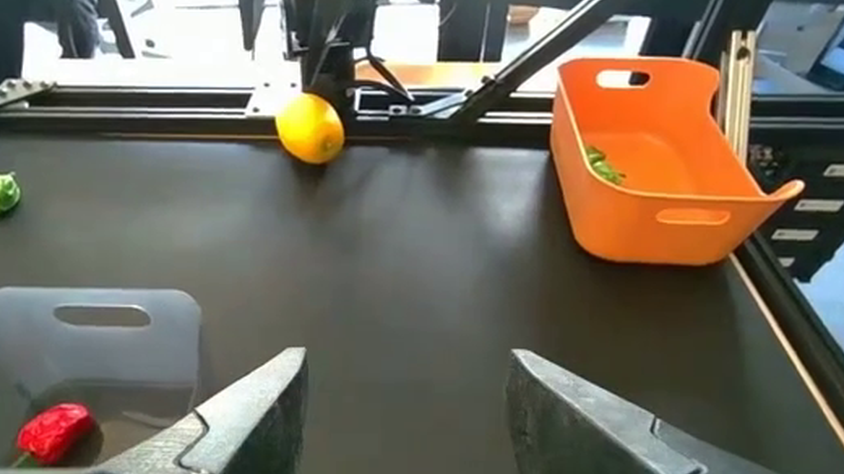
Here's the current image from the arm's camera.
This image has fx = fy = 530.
is the lemon thinner than 20 centimeters across

Yes.

the orange basket or the green pepper at x=0, y=197 nearer to camera
Use a full sentence.

Between the orange basket and the green pepper at x=0, y=197, the one closer to the camera is the orange basket.

How far away does the lemon sit from the point where this was shot? Use a full sentence.

The distance from the camera to the lemon is 48.4 centimeters.

